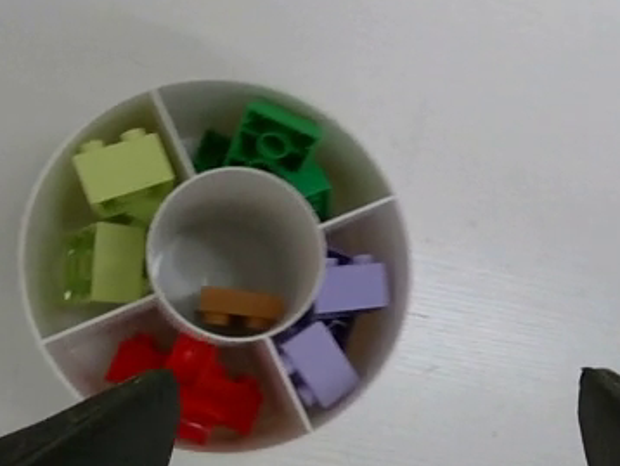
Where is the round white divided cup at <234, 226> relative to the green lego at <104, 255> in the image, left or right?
Right
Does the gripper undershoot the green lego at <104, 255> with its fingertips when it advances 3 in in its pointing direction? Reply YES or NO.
YES
